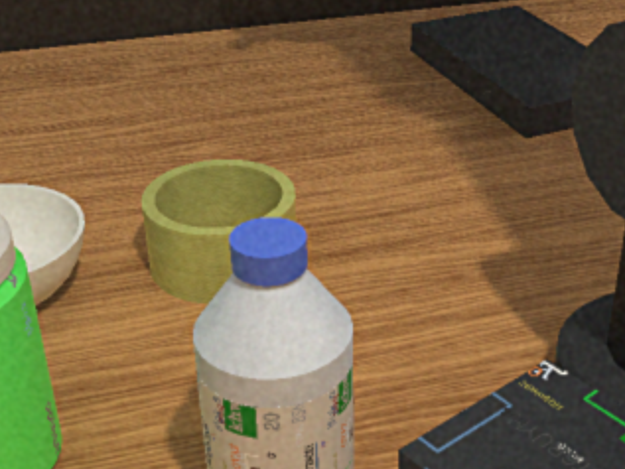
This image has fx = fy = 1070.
Q1. In the actual world, the bottle @ column 277, row 397 is how far from the box @ column 505, row 66?
A1. About 20.2 inches apart.

Q2. From this vantage point, how far off is the bottle @ column 277, row 397?
A2. The camera is 16.5 inches from the bottle @ column 277, row 397.

Q3. Let me check the distance from the surface at column 148, row 142 to the surface at column 79, row 44.
A3. Looks like 8.5 inches.

Q4. Could you work out the distance between the surface at column 547, row 383 and the surface at column 284, row 302?
A4. It comes to 6.1 inches.

Q5. Roughly how far is the surface at column 154, row 430 from the surface at column 624, row 263 in the actual scene?
A5. Straight line: 9.7 inches.

Q6. does the surface at column 547, row 383 sit closer to the lens than the box @ column 505, row 66 does
Write 1 for yes and 0 for no.
A6. 1

Q7. From this vantage point, how far off is the surface at column 284, row 302?
A7. 16.4 inches or so.

